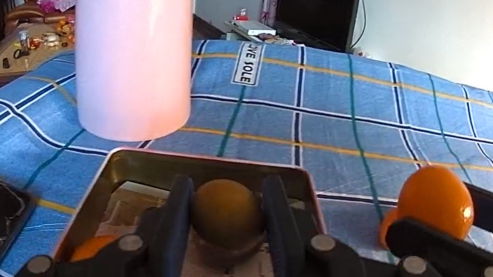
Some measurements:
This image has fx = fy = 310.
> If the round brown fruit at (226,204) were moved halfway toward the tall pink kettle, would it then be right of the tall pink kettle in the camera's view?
yes
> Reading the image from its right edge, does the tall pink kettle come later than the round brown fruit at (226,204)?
yes
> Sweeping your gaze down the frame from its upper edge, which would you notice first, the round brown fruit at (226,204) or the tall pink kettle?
the tall pink kettle
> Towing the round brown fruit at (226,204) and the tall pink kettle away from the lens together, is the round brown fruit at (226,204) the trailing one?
yes
